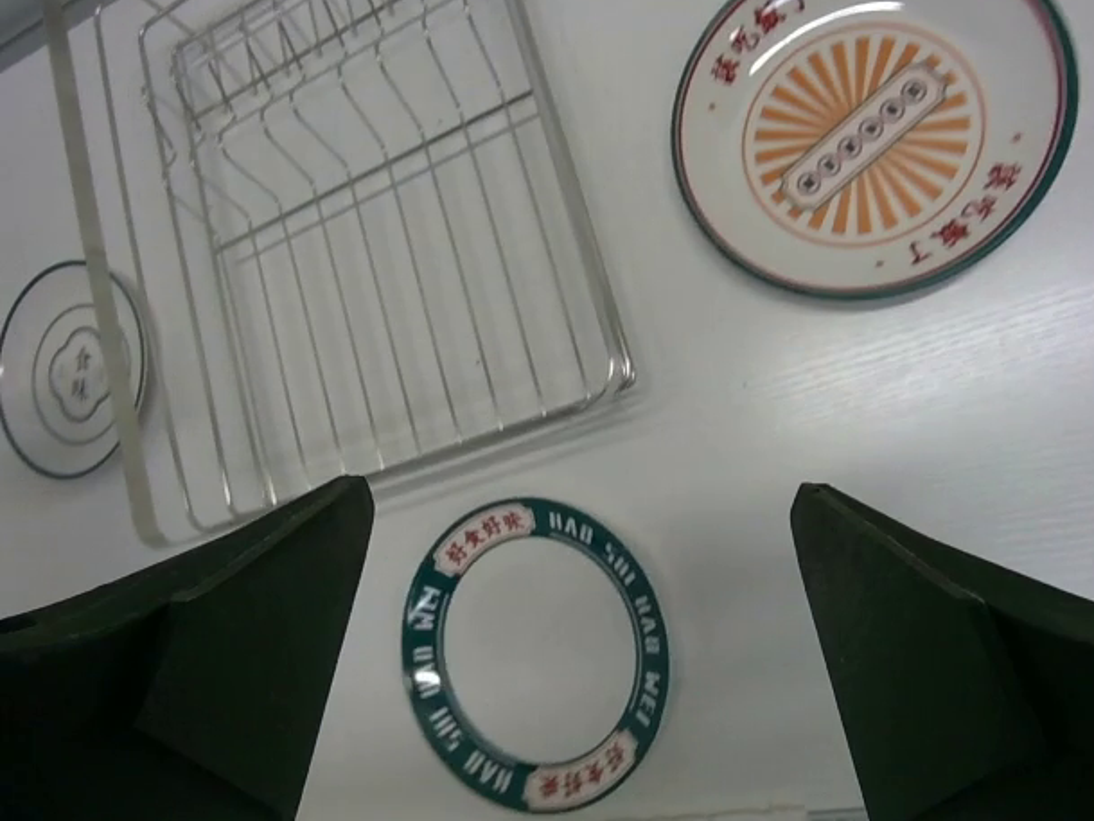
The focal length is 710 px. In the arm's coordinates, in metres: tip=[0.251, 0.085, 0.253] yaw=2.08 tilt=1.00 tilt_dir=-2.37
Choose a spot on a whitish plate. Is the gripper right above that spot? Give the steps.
Whitish plate: pixel (875, 110)
Spot straight below the gripper: (754, 478)
Gap right in the picture ≈ 0.071 m
Gap up in the picture ≈ 0.197 m
Picture right, in the arm's axes = (cos(yaw), sin(yaw)) = (cos(2.08), sin(2.08)) = (-0.487, 0.873)
Picture up, in the arm's axes = (-sin(yaw), cos(yaw)) = (-0.873, -0.487)
Move = gap right × picture right + gap up × picture up = 0.071 × (-0.487, 0.873) + 0.197 × (-0.873, -0.487) = (-0.207, -0.034) m
Target = tip + move = (0.251, 0.085) + (-0.207, -0.034) = (0.044, 0.051) m
Length of the move = √((-0.207)² + (-0.034)²) = 0.210 m
Lined up (within 0.02 m)? 0.210 ≥ 0.02, so no
